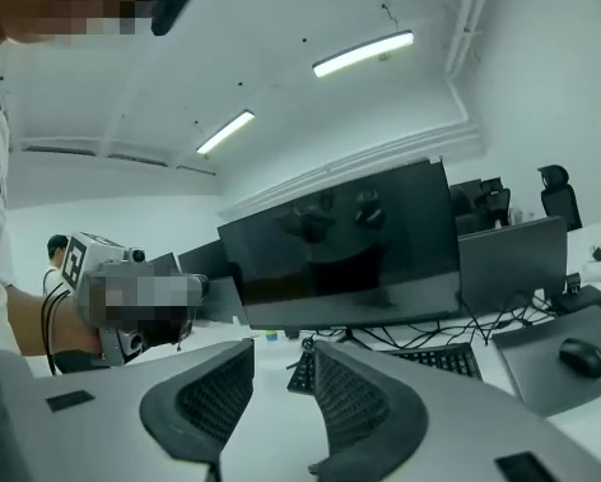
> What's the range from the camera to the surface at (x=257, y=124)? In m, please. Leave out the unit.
3.334
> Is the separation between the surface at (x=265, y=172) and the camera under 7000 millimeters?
Yes
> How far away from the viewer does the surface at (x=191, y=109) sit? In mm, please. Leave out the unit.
2381
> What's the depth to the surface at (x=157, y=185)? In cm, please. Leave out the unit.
309.4
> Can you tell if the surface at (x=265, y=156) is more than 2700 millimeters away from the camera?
Yes
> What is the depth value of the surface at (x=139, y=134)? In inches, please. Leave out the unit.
92.6
